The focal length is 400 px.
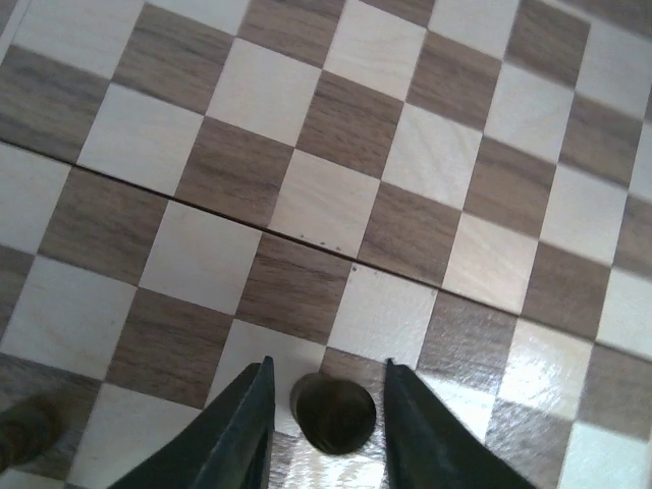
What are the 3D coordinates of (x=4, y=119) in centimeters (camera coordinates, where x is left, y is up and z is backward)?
(9.8, 3.8, -11.9)

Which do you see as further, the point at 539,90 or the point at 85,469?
the point at 539,90

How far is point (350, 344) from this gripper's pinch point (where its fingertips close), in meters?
0.034

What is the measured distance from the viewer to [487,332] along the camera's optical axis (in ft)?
0.445

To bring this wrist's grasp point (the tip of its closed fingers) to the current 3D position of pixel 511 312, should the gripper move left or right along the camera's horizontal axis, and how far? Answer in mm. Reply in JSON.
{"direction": "right", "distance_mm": 63}

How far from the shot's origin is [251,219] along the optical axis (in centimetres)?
12.7

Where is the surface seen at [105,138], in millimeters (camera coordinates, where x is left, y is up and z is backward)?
(69, 34, -123)

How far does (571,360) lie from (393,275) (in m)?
0.071

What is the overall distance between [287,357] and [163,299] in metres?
0.042

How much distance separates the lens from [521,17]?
149 mm

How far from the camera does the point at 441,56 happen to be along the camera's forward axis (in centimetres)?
14.2

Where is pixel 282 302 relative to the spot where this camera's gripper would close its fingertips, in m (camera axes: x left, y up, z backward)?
(0.015, 0.016, -0.031)

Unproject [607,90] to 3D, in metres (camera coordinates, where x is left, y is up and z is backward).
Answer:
(-0.107, 0.060, -0.151)

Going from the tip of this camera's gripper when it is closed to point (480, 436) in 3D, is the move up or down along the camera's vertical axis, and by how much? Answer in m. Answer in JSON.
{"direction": "down", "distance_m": 0.030}

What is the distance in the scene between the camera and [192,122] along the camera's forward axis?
12.7cm

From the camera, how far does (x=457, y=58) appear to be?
5.64 inches

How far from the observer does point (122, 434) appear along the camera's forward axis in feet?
0.385

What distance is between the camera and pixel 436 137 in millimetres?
139

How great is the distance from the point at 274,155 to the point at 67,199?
64 mm

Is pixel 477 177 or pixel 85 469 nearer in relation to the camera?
pixel 85 469

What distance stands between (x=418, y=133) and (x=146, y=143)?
9.0 centimetres

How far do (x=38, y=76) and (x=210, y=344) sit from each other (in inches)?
3.86

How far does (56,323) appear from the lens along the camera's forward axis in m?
0.117

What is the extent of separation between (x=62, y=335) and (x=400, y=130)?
12.5cm
